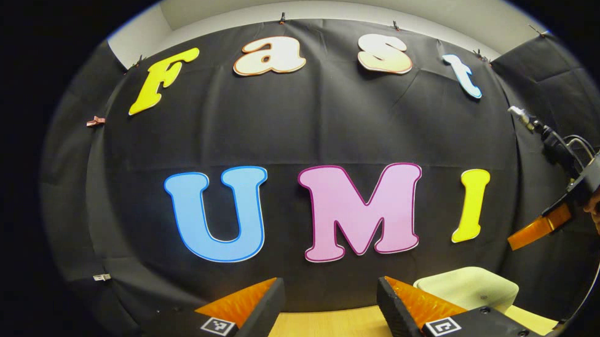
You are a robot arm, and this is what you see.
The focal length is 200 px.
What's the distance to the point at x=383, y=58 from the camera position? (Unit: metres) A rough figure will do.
Around 0.41 m.
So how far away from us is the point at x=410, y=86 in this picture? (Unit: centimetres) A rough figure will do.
Around 39 cm.
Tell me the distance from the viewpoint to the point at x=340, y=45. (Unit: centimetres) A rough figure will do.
Around 44 cm.
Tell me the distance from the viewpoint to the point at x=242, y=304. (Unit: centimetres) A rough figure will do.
Around 8 cm.
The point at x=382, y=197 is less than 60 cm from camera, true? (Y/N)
Y.
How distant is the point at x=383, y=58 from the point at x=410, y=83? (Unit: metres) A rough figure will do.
Around 0.11 m.
